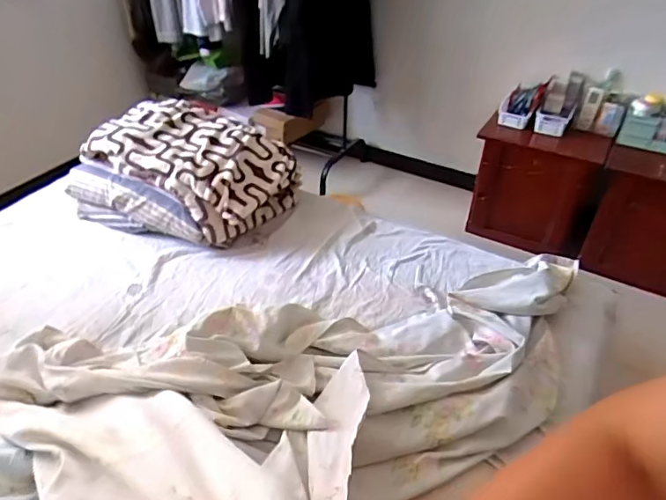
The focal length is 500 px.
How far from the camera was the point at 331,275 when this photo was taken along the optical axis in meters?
1.39

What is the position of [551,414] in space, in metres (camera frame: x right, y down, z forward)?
(0.453, 0.341, 1.042)

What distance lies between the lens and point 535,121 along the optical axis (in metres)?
1.81

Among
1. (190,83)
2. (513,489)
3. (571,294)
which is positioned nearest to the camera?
(513,489)

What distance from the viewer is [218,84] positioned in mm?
2551

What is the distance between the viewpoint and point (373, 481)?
3.096 ft

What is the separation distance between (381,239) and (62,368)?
2.927 feet

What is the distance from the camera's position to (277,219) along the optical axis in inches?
63.93

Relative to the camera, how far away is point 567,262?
1.39m

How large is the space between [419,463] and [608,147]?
4.423 ft

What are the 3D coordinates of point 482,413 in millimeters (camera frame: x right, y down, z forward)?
(294, 322, 989)

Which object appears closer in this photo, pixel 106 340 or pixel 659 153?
pixel 106 340

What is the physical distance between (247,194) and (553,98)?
3.859 ft

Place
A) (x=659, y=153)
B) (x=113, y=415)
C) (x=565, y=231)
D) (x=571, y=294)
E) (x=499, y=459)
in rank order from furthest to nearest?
(x=565, y=231)
(x=659, y=153)
(x=571, y=294)
(x=499, y=459)
(x=113, y=415)

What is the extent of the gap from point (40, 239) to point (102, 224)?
18.5cm

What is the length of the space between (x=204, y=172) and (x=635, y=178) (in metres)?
1.42

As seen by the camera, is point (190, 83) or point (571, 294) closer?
point (571, 294)

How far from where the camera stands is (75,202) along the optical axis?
160.5 centimetres

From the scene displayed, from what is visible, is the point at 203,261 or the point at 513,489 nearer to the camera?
the point at 513,489

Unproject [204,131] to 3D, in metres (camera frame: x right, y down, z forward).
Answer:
(-0.404, -0.373, 1.581)

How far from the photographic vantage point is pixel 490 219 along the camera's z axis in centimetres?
199.0

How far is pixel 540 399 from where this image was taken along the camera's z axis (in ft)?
3.47

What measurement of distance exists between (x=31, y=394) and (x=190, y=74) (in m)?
1.82
